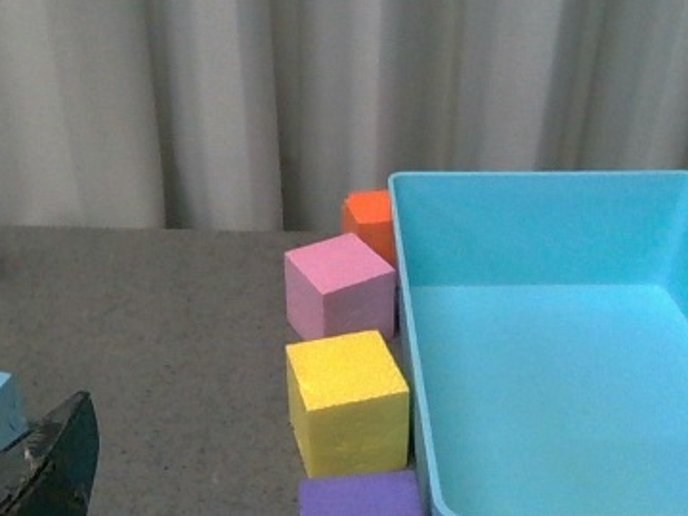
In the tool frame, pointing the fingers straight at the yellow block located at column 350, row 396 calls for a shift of 2 millimeters to the right and 216 millimeters down.
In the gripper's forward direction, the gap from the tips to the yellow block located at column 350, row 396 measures 248 millimeters.
